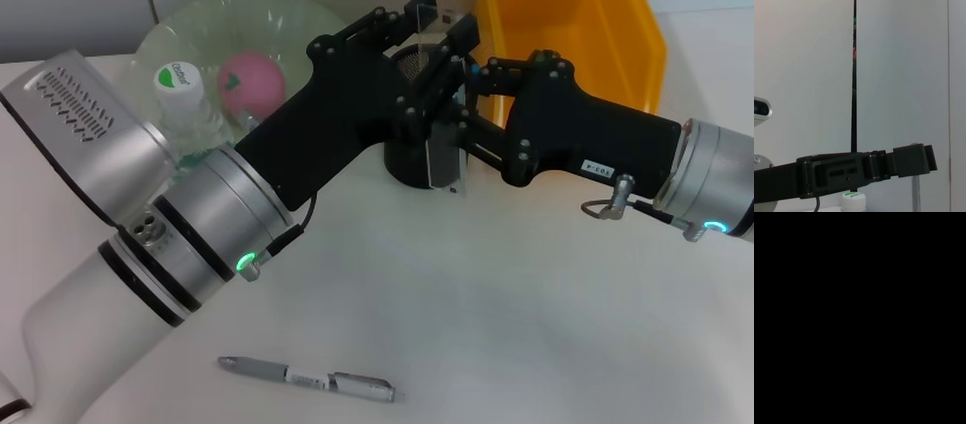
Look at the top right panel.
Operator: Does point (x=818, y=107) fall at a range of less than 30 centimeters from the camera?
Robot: no
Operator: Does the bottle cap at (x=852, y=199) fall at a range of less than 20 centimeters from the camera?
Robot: no
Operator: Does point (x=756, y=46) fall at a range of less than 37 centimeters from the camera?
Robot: no
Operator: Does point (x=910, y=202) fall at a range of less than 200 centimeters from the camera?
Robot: yes
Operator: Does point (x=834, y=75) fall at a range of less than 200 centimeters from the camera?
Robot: yes
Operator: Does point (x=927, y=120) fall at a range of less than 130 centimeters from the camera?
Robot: yes
